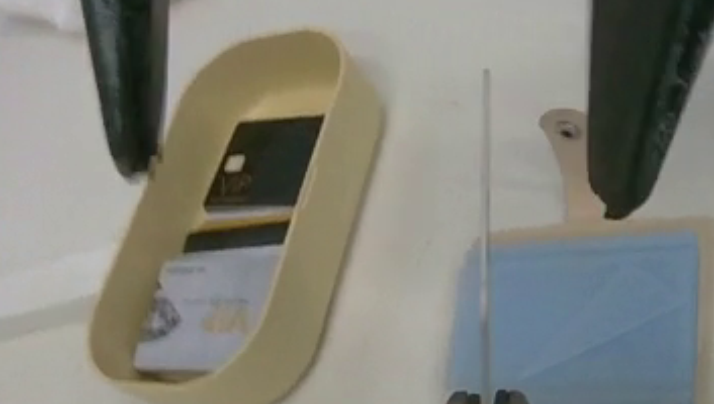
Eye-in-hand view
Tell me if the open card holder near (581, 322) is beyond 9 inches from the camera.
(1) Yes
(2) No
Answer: 1
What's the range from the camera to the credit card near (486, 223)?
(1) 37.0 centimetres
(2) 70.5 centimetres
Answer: 1
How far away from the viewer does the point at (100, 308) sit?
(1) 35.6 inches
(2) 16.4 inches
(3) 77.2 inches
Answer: 2
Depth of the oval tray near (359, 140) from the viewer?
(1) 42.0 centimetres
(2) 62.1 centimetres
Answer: 1
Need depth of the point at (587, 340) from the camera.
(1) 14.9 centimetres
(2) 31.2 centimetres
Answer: 2
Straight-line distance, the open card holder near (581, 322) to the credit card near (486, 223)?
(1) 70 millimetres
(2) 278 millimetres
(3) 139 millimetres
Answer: 1
